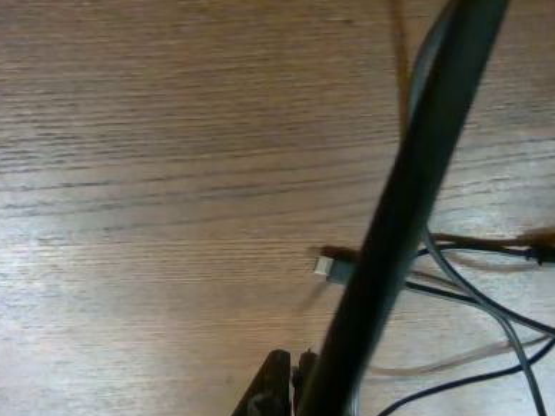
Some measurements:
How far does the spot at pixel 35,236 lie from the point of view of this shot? 7.5 in
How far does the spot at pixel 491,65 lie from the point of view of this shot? 6.0 in
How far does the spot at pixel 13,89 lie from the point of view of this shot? 6.1 in
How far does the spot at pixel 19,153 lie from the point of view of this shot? 6.7 in
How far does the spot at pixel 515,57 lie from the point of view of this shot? 5.9 in
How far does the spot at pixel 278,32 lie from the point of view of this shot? 5.7 in
